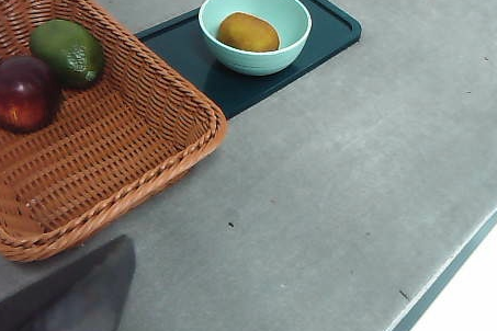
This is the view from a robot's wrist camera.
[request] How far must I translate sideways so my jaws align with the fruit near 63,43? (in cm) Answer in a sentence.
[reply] The left/right displacement of the fruit near 63,43 relative to the tool tip is 24.3 cm left.
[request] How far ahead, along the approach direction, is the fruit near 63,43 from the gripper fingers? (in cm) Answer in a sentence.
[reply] Looking down the gripper's axis, the fingertips are behind the fruit near 63,43 by 36.2 cm.
